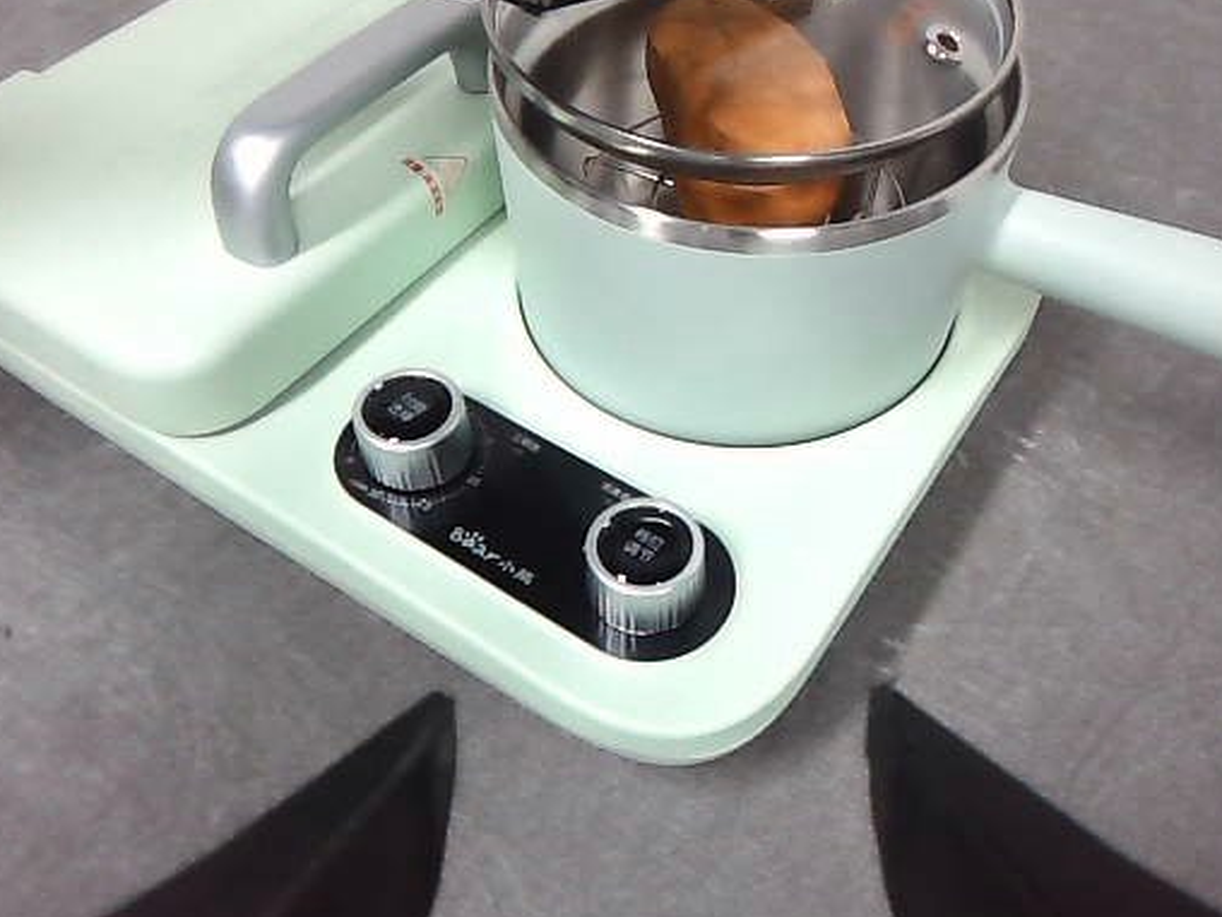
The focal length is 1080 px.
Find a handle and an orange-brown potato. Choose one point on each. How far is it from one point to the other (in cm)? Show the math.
Handle: at (1211, 294), depth ≈ 29.9 cm
Orange-brown potato: at (737, 78), depth ≈ 32.2 cm
Gap across the image ≈ 14.5 cm
Depth gap = 32.2 − 29.9 = 2.3 cm
Total distance = √(gap across the image² + depth gap²) = √(14.5² + 2.3²) = 14.7 cm
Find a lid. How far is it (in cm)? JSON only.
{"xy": [785, 83], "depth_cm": 32.1}
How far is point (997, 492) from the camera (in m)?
0.403
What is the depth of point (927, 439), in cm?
34.6
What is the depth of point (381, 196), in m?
0.361
